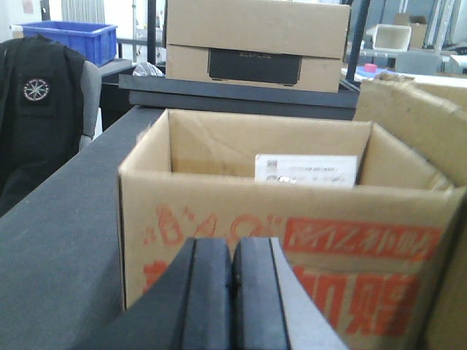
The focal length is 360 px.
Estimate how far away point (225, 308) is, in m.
0.074
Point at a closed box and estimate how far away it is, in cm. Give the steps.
Location: (255, 44)
Edges: (166, 36), (343, 49)
Size in the image = sqrt((343 - 166)**2 + (49 - 36)**2) = 177 px
Actual size ~ 45.6 cm
Distance from the camera = focal length * actual size / size in the image = 360 * 45.6 / 177 = 92.7 cm
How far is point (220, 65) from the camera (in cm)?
94.5
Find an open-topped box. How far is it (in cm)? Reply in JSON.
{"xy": [292, 241], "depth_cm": 21.4}
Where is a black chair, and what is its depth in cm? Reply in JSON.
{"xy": [44, 109], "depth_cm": 107.1}
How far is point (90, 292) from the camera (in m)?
0.332
